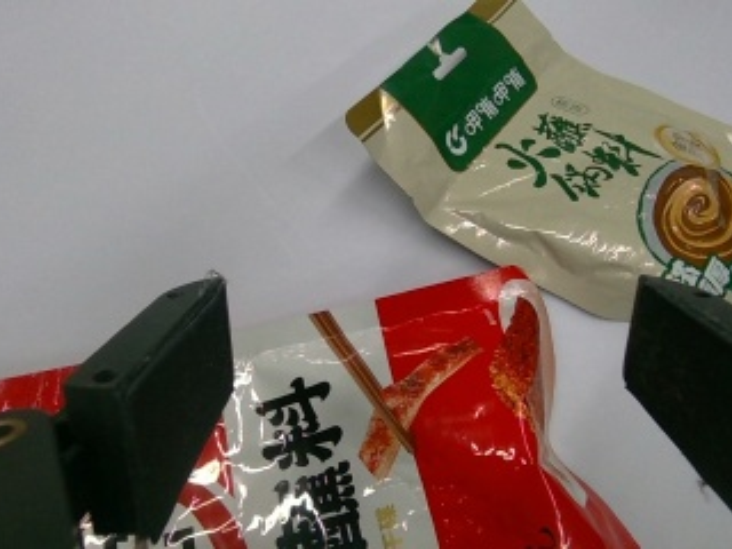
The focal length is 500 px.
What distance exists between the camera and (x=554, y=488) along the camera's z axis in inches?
5.29

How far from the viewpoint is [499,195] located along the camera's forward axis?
198 mm

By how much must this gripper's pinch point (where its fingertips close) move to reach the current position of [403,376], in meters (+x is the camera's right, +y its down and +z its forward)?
(0.000, 0.025, 0.043)

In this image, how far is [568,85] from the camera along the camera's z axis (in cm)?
23.3

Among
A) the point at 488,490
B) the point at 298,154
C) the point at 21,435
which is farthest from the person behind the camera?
the point at 298,154

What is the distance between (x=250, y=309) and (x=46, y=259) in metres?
0.09

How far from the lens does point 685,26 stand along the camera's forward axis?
0.25 m

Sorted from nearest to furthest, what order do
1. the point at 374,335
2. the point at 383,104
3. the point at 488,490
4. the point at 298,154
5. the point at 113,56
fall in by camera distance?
the point at 488,490, the point at 374,335, the point at 383,104, the point at 298,154, the point at 113,56

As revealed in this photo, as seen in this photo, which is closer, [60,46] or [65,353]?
[65,353]

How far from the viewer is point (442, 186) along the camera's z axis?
19.9cm

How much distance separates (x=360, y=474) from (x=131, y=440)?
9.7 cm

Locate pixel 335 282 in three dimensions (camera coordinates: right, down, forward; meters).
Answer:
(-0.012, 0.003, 0.193)

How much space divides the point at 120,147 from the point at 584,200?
0.20 metres

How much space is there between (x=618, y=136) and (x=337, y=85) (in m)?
0.13

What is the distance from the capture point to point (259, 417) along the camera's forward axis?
162mm

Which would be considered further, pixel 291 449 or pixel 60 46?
pixel 60 46

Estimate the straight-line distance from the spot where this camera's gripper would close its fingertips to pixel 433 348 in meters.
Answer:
0.05

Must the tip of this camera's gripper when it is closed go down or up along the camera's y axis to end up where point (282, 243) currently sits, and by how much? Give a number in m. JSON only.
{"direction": "up", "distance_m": 0.020}

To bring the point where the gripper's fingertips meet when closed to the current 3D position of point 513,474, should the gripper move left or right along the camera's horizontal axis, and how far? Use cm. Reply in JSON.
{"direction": "right", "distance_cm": 2.9}

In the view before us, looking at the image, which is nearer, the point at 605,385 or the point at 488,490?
the point at 488,490

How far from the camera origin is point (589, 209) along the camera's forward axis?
18.8cm

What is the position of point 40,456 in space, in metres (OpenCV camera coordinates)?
(-0.039, 0.022, 0.060)

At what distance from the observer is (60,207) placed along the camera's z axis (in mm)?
212

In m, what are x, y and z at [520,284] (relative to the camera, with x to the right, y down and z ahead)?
(0.054, 0.004, 0.172)

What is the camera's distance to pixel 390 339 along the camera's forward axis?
0.17 m

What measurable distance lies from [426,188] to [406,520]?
11.7cm

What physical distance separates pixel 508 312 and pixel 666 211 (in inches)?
3.02
